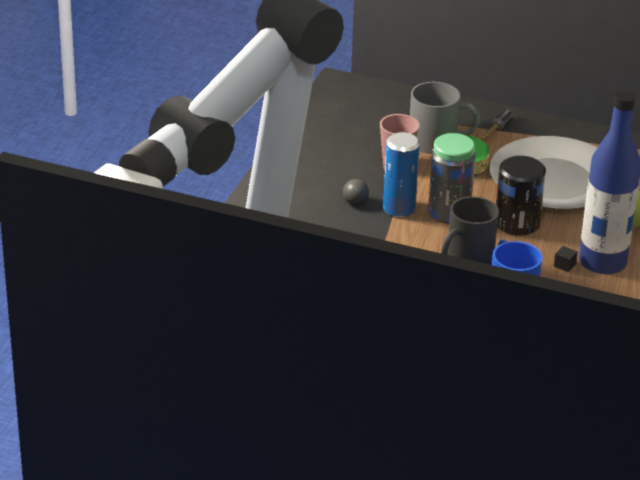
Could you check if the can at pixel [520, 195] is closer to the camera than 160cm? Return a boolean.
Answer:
false
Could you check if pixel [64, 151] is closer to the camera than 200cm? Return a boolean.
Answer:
false
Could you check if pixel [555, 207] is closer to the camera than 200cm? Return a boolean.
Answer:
false
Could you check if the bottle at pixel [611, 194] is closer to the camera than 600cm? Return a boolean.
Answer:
true
